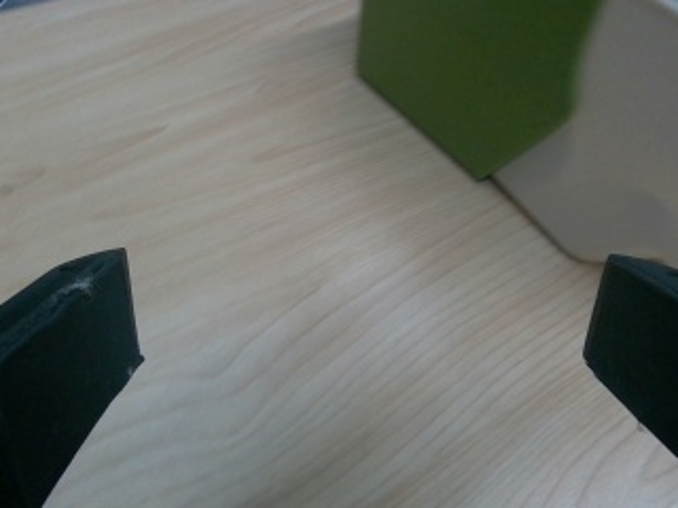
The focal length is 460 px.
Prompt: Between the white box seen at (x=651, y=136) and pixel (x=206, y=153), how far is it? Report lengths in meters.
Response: 0.212m.

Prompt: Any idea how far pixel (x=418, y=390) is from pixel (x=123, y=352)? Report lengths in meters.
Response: 0.135m.

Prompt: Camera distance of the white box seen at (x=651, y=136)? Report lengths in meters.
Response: 0.174m.

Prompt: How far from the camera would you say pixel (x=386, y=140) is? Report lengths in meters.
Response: 0.275m.

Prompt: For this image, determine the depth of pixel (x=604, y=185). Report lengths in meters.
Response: 0.199m.

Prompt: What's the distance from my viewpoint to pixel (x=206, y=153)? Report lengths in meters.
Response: 0.263m.

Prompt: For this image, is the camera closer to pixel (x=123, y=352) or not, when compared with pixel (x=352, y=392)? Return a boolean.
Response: True

